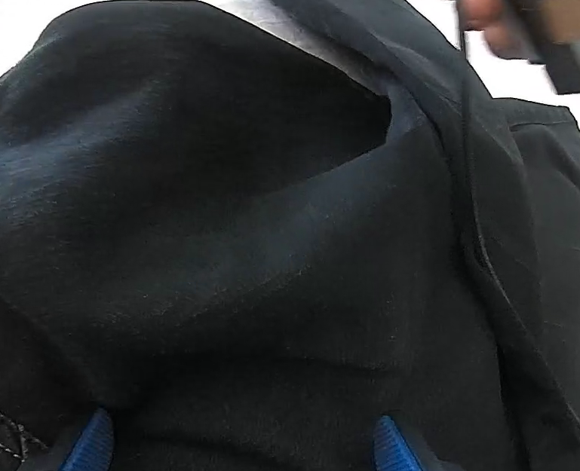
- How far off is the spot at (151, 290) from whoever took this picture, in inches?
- Its depth is about 4.3 in.
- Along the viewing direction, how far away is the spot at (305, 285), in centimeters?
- Around 12.0 cm.
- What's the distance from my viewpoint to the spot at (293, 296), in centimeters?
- Maybe 11.9 cm.
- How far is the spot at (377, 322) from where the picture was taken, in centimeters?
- It's roughly 13.0 cm from the lens.
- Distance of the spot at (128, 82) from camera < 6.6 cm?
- no
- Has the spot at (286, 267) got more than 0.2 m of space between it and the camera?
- no
